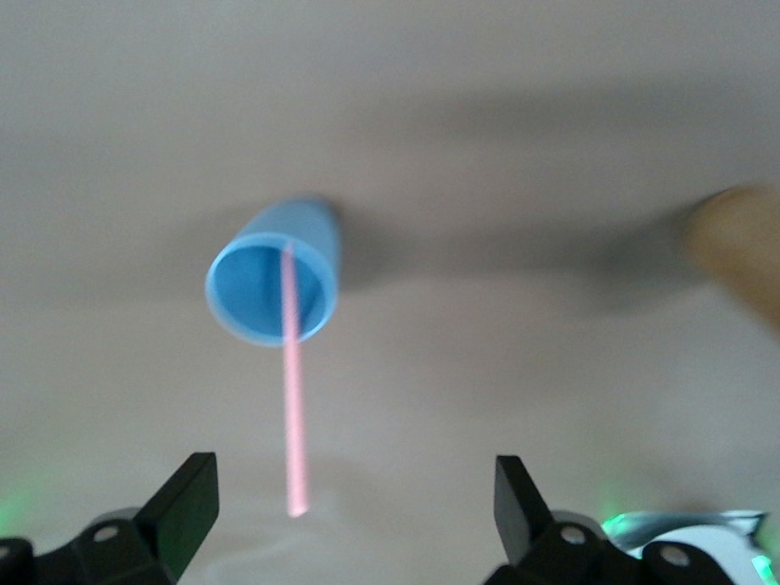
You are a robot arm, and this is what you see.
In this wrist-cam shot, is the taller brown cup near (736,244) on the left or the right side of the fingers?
Going by the photo, right.
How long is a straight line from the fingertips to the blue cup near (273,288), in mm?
It's 208 mm.
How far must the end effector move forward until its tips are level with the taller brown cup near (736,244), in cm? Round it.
18 cm ahead.
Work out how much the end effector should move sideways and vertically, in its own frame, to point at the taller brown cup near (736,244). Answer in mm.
The gripper should go 258 mm right and 75 mm up.
